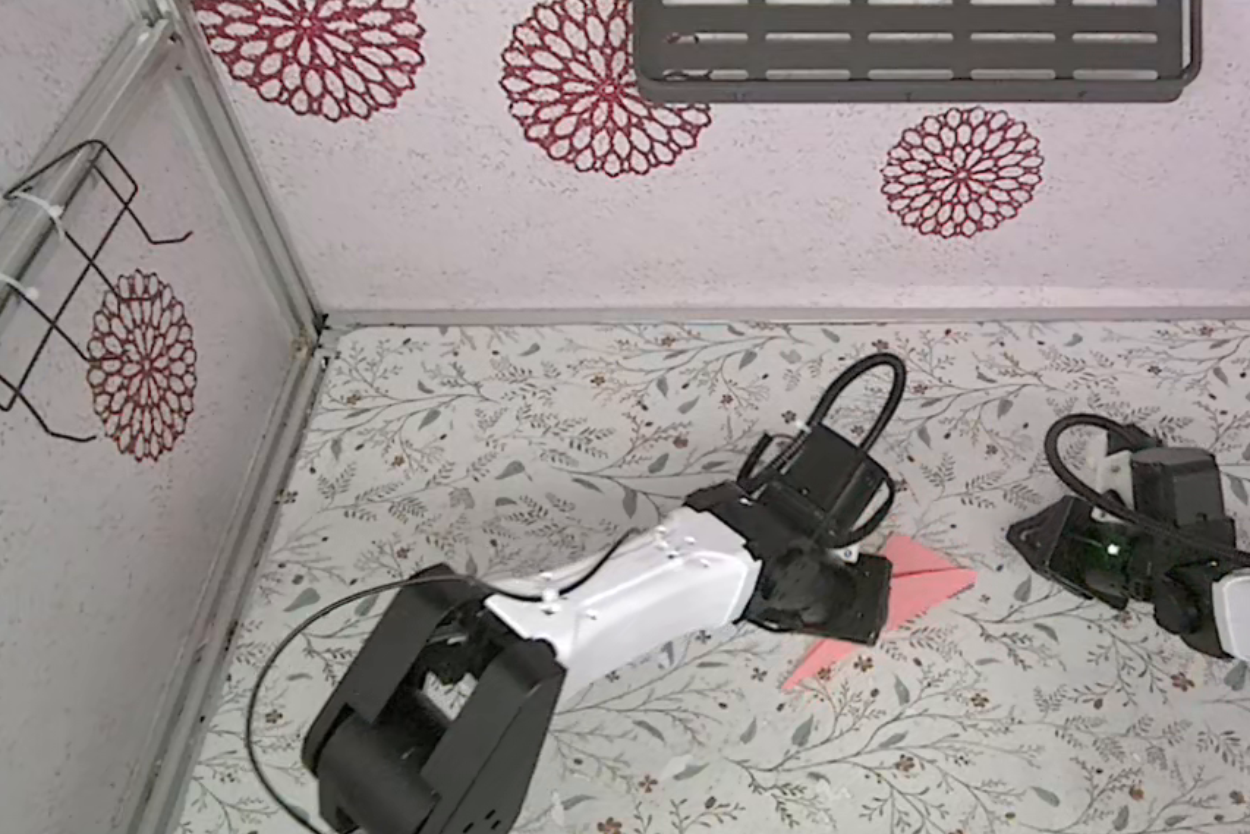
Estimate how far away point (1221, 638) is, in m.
0.71
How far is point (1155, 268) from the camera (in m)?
1.25
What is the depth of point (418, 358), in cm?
120.4
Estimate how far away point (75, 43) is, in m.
0.88
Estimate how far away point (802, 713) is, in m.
0.94
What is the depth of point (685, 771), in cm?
90.7
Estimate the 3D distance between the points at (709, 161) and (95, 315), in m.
0.58
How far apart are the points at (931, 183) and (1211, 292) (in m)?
0.38
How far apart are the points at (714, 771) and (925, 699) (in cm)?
19.2
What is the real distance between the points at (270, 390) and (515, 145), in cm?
41.3
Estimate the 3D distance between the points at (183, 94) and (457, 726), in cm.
80.5
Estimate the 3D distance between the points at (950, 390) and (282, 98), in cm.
73.6
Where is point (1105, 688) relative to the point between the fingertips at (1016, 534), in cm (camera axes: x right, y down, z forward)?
7.1, 13.1, -3.3
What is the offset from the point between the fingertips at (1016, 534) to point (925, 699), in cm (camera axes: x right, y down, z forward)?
-8.8, 13.9, -4.2
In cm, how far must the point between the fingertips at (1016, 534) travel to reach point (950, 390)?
23.7
